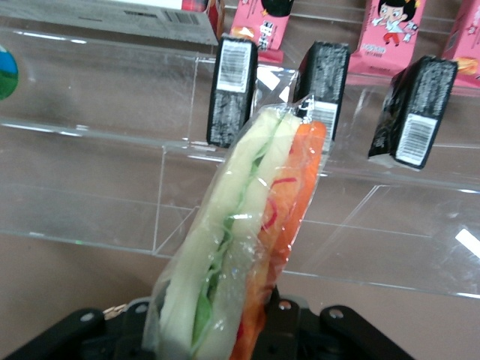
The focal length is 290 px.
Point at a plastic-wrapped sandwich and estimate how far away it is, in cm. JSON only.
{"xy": [212, 292], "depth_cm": 12.0}
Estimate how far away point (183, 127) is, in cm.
33.8
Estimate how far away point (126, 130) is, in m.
0.34
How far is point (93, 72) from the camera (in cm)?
33.4
